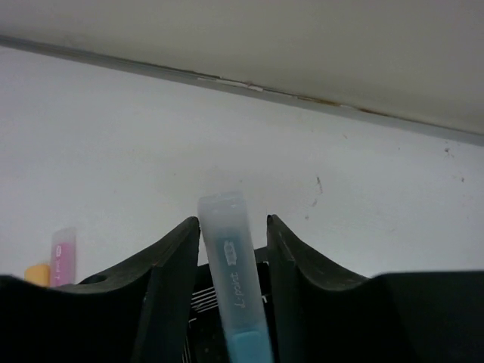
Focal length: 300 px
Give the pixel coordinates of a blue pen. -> column 227, row 261
